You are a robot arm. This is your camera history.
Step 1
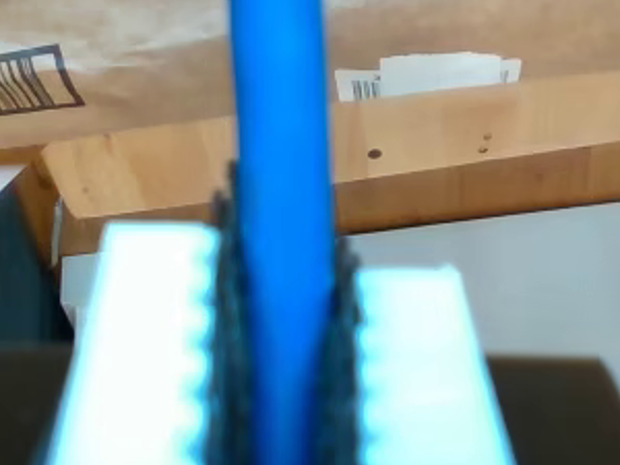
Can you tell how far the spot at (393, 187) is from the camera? 2.08 meters
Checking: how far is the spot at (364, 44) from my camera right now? 0.50 meters
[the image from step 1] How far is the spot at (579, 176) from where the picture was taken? 2.09 meters
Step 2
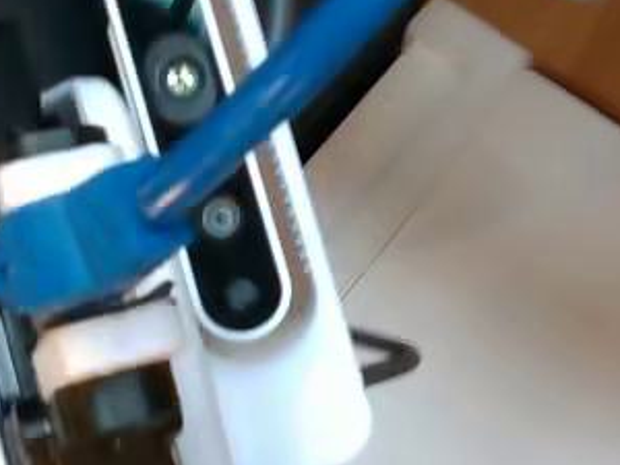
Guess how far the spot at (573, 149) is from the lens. 2.09 meters
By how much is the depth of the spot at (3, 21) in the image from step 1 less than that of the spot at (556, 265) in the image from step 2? 1.49 meters
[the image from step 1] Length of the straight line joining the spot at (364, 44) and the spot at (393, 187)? 1.58 meters
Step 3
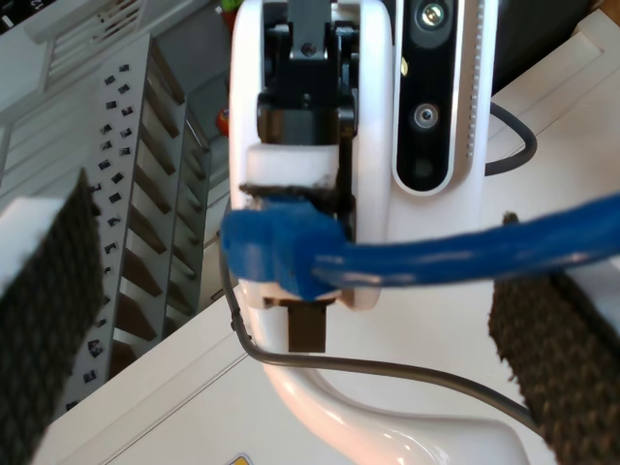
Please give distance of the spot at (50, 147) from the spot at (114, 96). 0.47 meters
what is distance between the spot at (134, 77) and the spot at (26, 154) 0.76 meters
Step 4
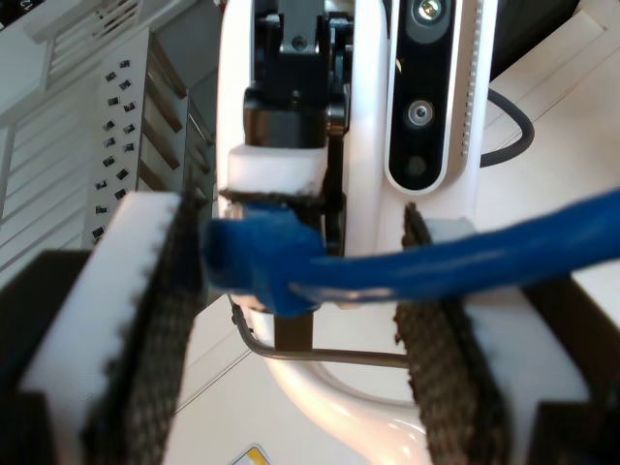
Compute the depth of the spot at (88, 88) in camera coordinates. 3.50 meters
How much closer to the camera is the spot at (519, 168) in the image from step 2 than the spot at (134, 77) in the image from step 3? 1.33 meters
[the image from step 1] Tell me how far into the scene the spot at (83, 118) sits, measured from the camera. 0.53 meters
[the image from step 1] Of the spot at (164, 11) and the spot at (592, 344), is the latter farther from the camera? Yes
